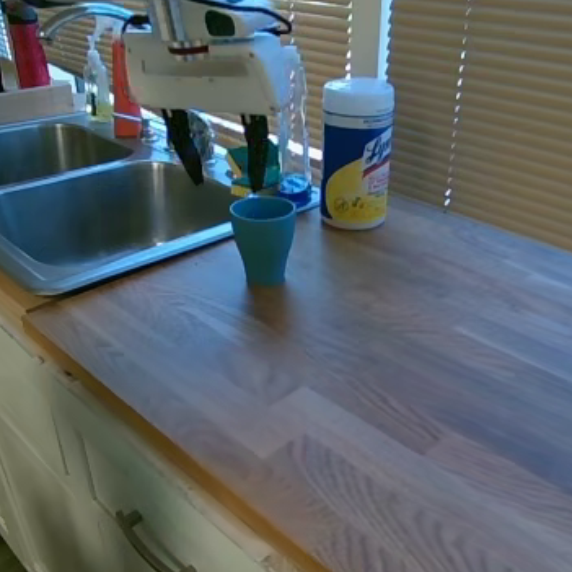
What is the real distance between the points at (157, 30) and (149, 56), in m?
0.061
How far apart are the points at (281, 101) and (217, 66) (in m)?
0.078
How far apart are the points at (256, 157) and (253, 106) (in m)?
0.062
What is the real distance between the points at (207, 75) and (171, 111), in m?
0.081
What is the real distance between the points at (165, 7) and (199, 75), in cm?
7.6
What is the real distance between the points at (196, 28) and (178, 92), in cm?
9.3
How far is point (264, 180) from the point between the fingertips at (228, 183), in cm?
4.9
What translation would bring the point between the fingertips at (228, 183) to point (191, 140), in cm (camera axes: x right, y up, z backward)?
-4.2, 4.7, 1.2
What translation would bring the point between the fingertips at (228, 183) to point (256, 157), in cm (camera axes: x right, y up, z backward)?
3.7, 1.7, 5.5
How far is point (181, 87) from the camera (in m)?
0.695
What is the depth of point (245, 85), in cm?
65.4
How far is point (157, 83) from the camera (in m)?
0.710
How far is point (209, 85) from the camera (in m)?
0.676
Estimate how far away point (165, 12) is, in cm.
62.0
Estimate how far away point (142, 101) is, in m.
0.736
